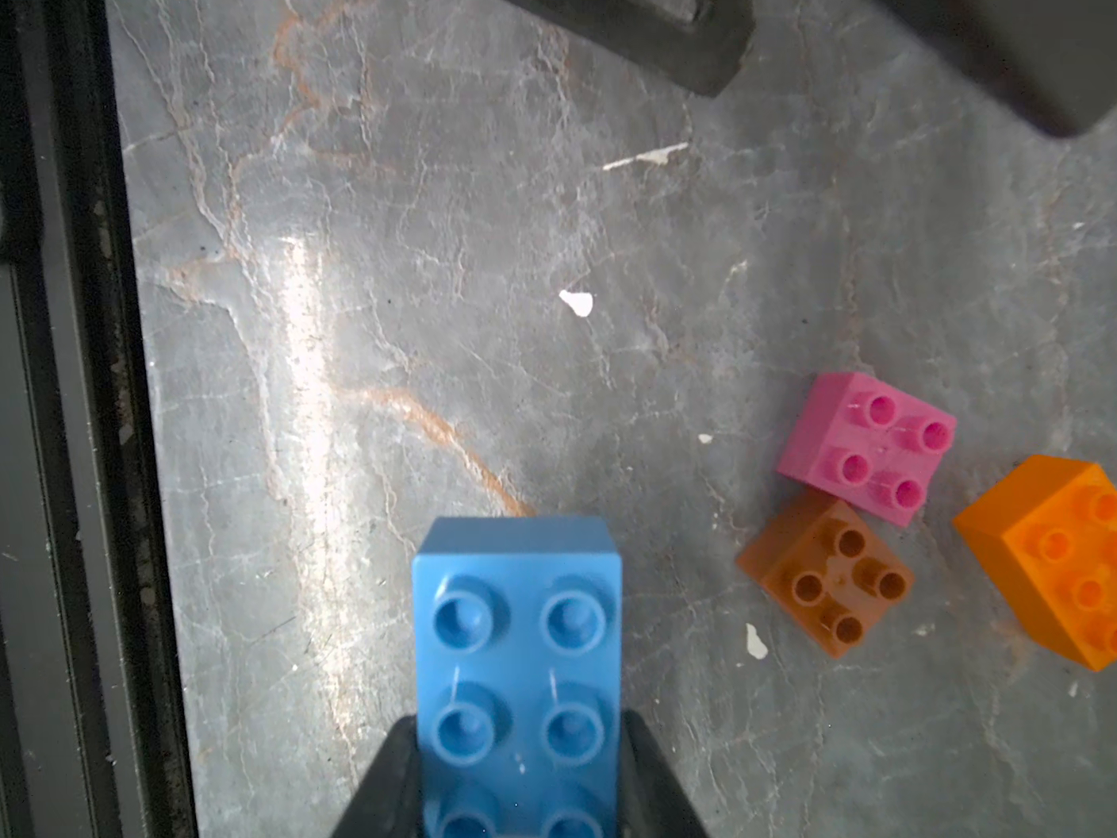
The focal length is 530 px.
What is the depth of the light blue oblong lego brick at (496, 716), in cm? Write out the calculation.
Real size ≈ 3.0 cm
Endpoints: (416, 716), (619, 716)
Size in pixels = 619 - 416 = 203 px
Depth = focal length · real size / size in pixels = 530 · 3.0 / 203 = 7.8 cm
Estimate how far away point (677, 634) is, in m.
0.172
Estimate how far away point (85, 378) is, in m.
0.166
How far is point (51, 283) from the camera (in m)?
0.163
